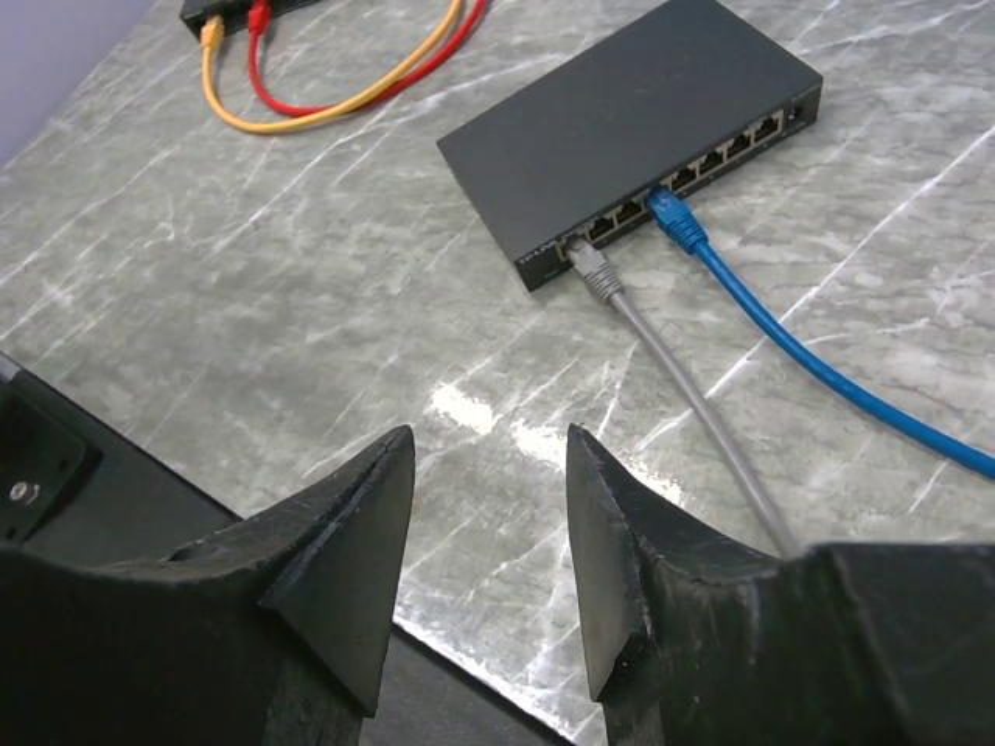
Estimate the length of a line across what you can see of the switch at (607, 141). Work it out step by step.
True size ~ 15.8 cm
Endpoints: (481, 217), (773, 42)
Size in the image = sqrt((773 - 481)**2 + (217 - 42)**2) = 340 px
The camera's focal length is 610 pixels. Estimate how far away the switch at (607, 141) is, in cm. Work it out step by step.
Depth = focal length * true size / size in the image = 610 * 15.8 / 340 = 28.3 cm
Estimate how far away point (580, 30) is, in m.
0.368
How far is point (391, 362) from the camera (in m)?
0.299
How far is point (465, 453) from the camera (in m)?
0.265
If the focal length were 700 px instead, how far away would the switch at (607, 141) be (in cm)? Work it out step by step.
Depth = focal length * true size / size in the image = 700 * 15.8 / 340 = 32.5 cm
